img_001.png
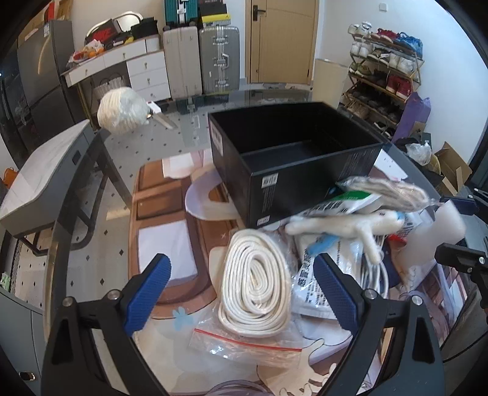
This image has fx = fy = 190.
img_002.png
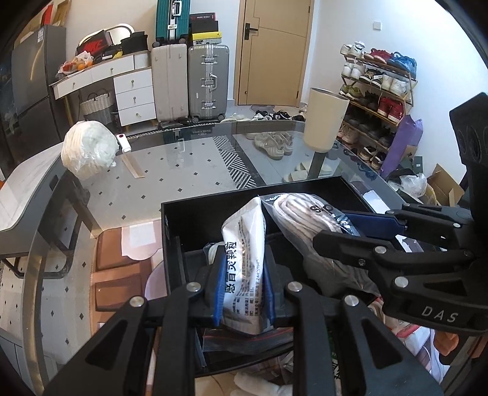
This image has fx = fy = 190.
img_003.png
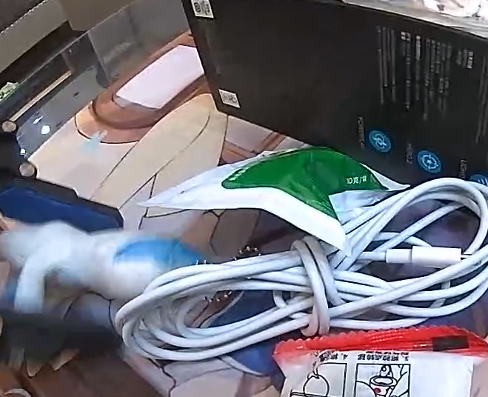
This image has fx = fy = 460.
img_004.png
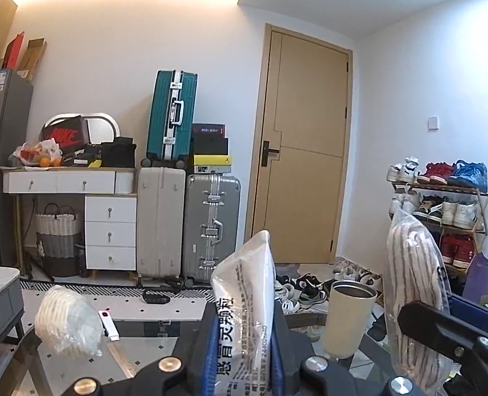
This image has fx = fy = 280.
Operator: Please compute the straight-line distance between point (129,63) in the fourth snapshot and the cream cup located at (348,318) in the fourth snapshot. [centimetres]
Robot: 224.9 centimetres.
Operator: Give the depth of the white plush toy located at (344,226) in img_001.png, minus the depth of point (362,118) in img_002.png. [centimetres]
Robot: -112.3 centimetres.
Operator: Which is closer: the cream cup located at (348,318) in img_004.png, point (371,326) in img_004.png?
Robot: The cream cup located at (348,318) in img_004.png.
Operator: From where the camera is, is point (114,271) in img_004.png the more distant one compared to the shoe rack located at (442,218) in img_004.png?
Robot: Yes.
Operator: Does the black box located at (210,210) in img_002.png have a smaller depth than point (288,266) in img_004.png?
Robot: Yes.
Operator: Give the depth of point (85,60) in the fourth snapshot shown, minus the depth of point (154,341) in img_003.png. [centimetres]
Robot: 166.4 centimetres.
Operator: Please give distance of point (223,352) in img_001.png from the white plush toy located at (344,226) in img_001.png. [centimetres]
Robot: 13.6 centimetres.
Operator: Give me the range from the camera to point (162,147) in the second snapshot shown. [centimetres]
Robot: 34.3 centimetres.
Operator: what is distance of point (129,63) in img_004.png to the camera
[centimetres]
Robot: 191.4 centimetres.
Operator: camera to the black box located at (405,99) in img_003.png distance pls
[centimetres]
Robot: 14.2 centimetres.
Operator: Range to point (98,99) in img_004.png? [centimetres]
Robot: 187.8 centimetres.
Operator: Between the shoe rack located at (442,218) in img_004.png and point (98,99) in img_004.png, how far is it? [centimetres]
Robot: 243.8 centimetres.
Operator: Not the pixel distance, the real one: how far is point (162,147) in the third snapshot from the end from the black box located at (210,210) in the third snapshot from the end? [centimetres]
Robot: 26.4 centimetres.
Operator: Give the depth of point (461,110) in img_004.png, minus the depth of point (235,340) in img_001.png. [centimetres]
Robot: 123.8 centimetres.
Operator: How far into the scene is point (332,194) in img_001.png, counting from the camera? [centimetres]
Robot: 18.7 centimetres.
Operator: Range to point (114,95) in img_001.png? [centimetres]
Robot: 26.8 centimetres.
